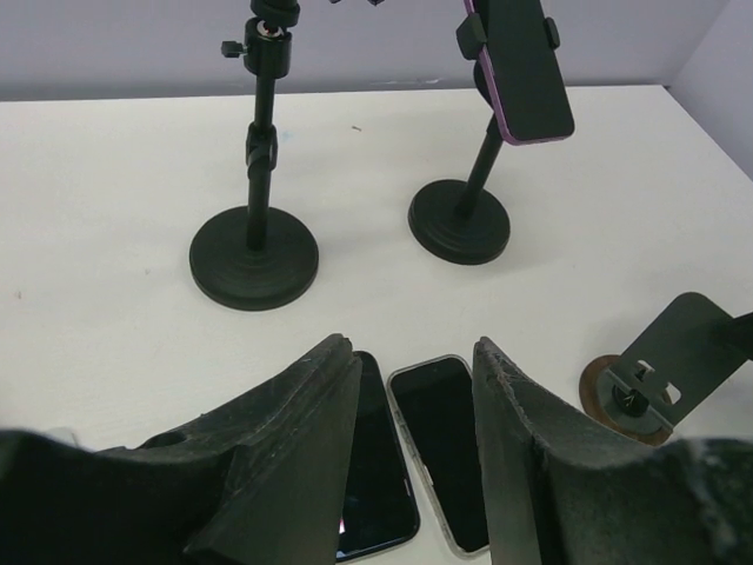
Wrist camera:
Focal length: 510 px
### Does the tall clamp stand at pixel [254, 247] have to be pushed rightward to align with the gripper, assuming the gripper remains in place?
yes

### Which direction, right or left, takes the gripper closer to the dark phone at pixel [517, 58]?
right

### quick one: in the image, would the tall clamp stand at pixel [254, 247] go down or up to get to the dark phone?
up

